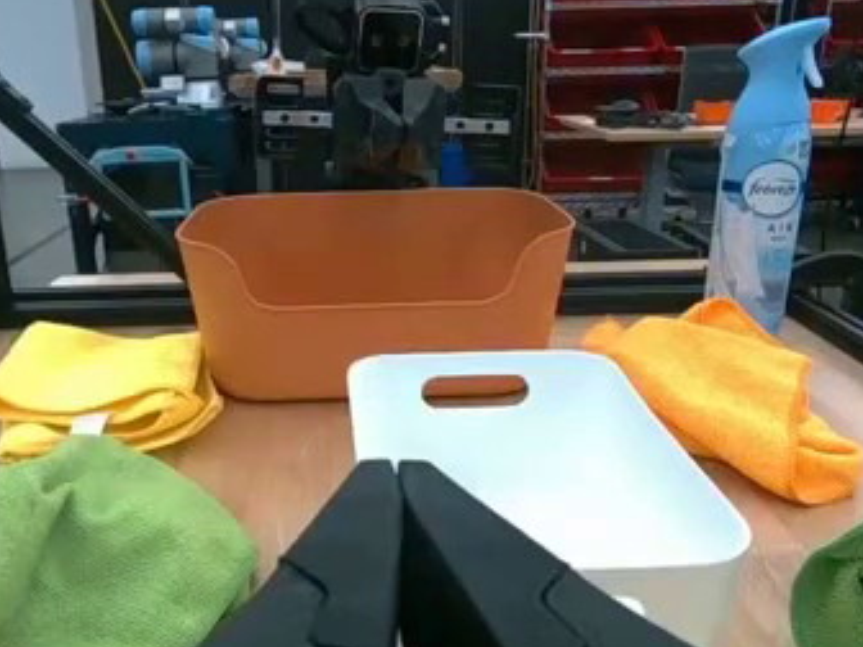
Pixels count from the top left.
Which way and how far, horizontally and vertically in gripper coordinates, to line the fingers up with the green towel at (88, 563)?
The in-plane displacement from the gripper axis to the green towel at (88, 563) amounts to 11.2 cm left and 15.7 cm down.
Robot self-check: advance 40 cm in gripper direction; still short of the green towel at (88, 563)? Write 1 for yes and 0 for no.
0
